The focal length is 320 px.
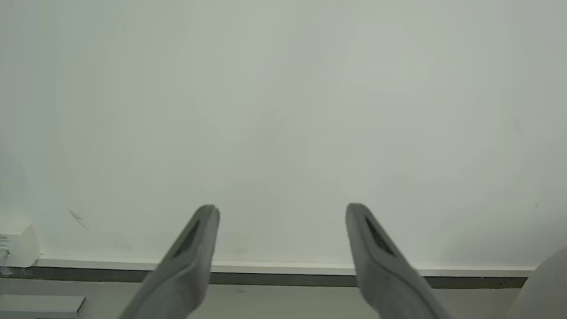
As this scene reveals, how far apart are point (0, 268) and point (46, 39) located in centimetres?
51.1

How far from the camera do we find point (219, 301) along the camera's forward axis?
686 mm

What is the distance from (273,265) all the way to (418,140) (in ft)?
1.361

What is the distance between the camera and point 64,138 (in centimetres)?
57.6

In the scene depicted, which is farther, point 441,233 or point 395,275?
point 441,233

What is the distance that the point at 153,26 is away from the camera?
1.711ft

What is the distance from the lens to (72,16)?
1.660ft

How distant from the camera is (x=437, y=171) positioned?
65.9 centimetres

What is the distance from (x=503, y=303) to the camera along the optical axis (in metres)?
0.740

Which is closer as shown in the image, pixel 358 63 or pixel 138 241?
pixel 358 63

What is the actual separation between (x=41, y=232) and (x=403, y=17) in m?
0.833

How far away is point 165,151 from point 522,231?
83.2cm

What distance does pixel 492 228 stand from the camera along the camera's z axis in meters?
0.728

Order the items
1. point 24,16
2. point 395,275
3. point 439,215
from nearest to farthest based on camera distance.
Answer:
point 395,275 < point 24,16 < point 439,215

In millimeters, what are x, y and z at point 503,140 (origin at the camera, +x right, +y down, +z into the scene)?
(447, -38, 643)

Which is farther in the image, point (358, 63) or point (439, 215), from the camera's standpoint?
point (439, 215)

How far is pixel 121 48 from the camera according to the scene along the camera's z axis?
52.9 centimetres

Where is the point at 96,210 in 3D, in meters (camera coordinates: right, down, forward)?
(-0.392, 0.107, 0.638)

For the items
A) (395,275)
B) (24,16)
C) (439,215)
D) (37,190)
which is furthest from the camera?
(439,215)

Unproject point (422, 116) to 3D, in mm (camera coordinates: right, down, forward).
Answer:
(265, -81, 612)

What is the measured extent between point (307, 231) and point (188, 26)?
0.464m

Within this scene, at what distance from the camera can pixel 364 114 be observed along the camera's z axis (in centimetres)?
60.3

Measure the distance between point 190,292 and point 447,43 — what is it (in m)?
0.622
